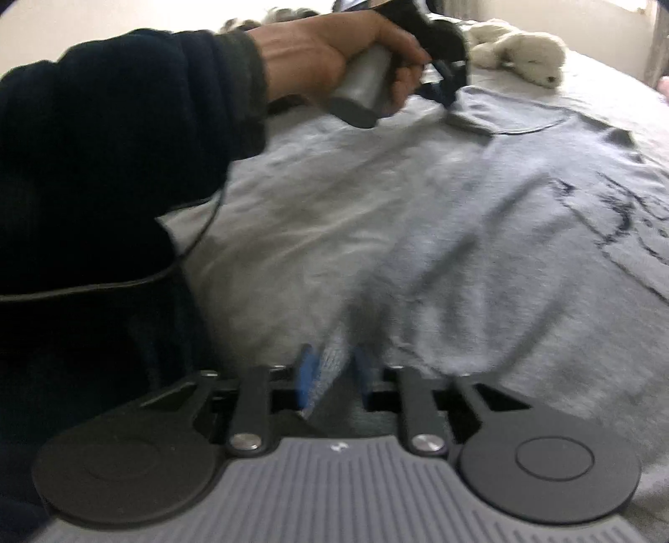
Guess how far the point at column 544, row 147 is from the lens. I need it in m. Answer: 0.259 m
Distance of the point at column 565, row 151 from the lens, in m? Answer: 0.251 m
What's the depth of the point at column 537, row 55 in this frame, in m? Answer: 0.373 m
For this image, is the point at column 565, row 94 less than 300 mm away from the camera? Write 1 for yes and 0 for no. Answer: 0
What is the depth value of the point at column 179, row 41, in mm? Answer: 108 mm
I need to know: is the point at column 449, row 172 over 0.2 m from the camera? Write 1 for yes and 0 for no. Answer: 1
